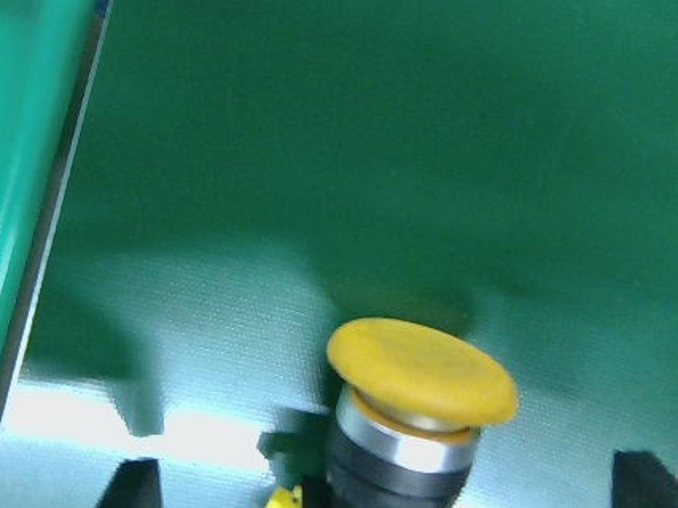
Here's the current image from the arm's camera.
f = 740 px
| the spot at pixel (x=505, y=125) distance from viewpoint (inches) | 6.2 |
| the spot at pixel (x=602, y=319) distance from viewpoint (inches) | 6.6 |
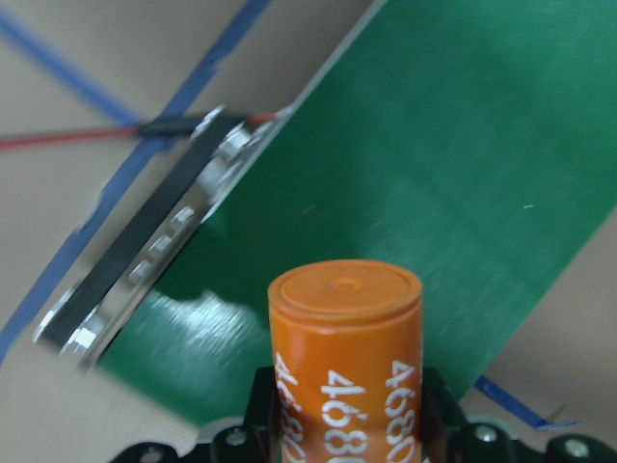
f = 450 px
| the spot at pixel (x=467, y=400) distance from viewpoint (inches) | 11.9 |
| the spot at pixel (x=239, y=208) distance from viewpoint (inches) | 7.4 |
